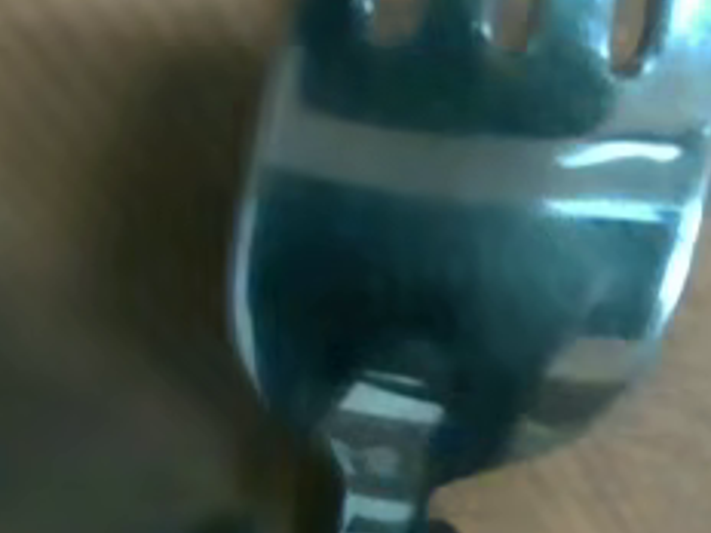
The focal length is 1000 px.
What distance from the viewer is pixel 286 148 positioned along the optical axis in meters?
0.07

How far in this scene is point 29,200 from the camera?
0.254 ft

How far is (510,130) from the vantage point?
0.221ft

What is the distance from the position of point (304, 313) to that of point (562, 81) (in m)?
0.03

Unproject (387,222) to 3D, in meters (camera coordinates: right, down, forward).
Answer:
(0.002, -0.003, 0.070)

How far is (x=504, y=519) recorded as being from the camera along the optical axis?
0.09m

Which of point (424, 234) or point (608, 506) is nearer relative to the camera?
point (424, 234)

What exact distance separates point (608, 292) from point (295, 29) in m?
0.03

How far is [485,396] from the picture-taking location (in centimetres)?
7.6

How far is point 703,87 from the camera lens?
0.220ft

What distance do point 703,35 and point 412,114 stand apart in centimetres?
2.0

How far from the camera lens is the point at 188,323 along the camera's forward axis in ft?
0.27

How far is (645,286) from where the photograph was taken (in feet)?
0.24

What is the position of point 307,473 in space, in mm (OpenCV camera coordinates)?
(-4, 19, 91)

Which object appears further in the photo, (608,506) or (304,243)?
(608,506)

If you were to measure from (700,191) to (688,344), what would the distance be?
0.055ft

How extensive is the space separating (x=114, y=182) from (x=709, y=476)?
0.188ft

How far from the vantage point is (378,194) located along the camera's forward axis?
0.07 meters

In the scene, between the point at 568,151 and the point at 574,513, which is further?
the point at 574,513

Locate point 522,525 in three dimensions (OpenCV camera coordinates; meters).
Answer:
(0.015, 0.024, 0.094)
